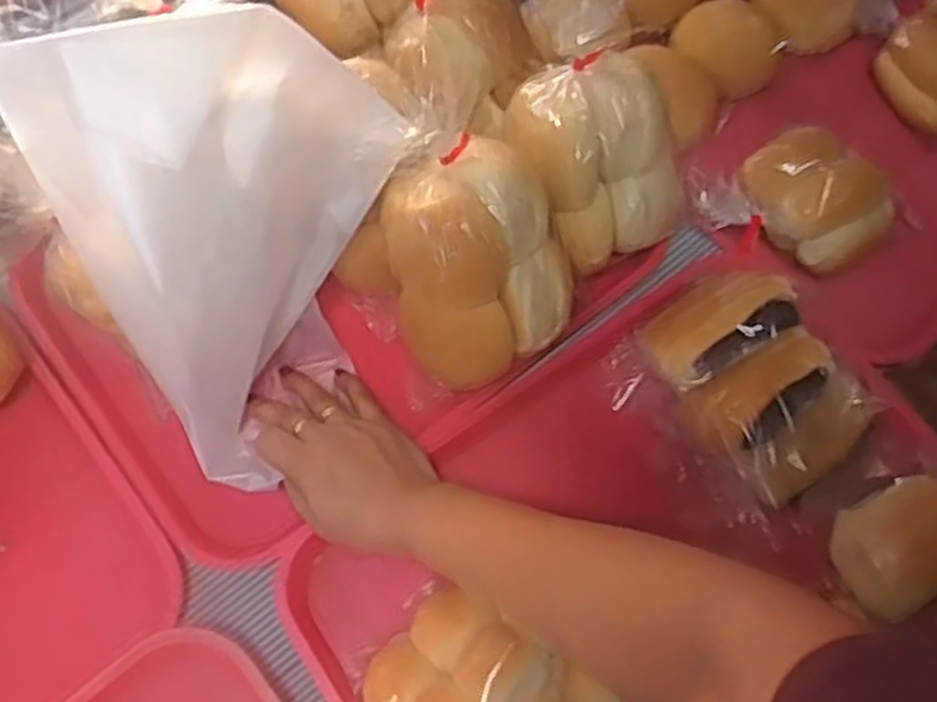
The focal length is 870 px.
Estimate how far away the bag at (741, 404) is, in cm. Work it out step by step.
Edge pixels: (691, 287), (821, 478)
True size ≈ 15.0 cm
Size in the image = √((821 - 691)² + (478 - 287)²) = 231 px
Distance from the camera = focal length · true size / size in the image = 870 · 15.0 / 231 = 56.5 cm
